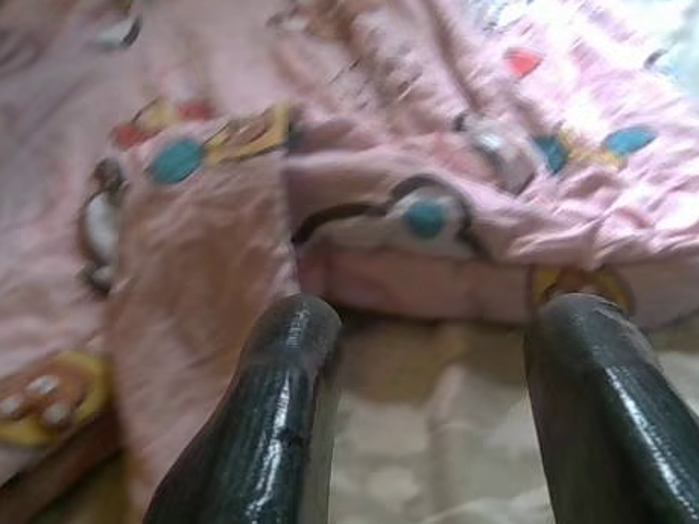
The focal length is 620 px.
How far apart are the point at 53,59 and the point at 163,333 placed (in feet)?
1.768

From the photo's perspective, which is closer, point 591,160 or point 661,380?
point 661,380

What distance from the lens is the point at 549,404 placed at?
8.7 cm

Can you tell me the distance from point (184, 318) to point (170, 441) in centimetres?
7.2

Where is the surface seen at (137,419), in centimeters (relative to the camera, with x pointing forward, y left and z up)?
(34.1, 11.7, -8.8)

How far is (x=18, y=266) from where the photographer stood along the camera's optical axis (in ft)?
1.574

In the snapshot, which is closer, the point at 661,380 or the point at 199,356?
the point at 661,380

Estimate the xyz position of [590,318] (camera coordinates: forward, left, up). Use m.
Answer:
(0.088, -0.036, -0.008)

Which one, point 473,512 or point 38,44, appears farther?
point 38,44

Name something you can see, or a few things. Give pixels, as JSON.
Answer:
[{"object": "pink blanket", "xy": [354, 107]}]

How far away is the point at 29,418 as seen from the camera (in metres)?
0.352

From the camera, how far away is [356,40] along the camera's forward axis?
31.05 inches

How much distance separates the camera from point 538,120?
0.607m

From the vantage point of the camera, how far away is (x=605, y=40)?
0.745 metres

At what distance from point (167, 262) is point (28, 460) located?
0.441 feet

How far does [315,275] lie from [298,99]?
0.338m

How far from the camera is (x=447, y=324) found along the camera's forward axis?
443mm

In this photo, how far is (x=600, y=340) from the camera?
0.079 m
